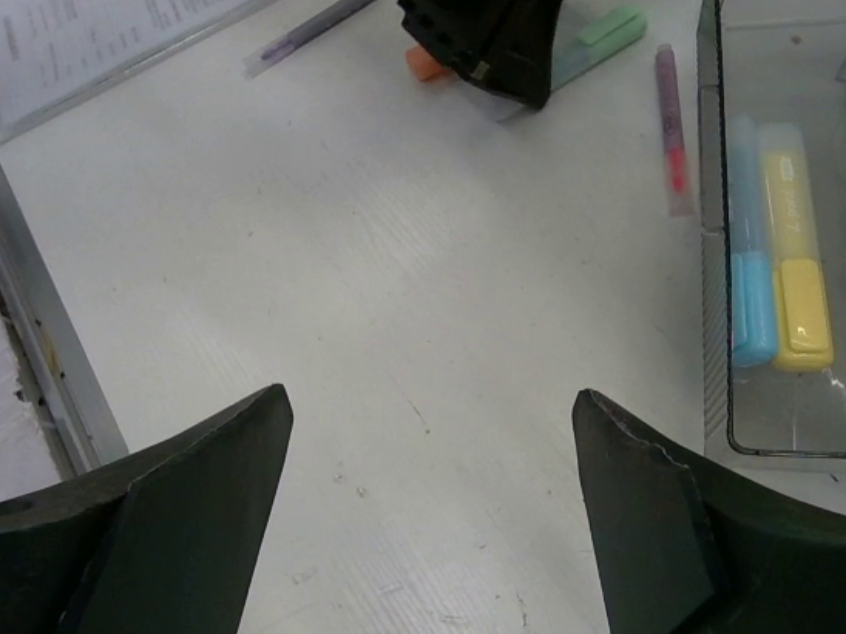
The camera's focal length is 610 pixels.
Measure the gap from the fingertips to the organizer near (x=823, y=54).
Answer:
36.9 cm
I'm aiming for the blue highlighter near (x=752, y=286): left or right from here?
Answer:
right
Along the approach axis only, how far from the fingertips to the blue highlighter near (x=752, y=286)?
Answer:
9.4 cm
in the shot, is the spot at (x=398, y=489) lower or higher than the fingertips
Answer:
lower
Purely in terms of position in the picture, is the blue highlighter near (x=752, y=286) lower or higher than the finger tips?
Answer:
higher
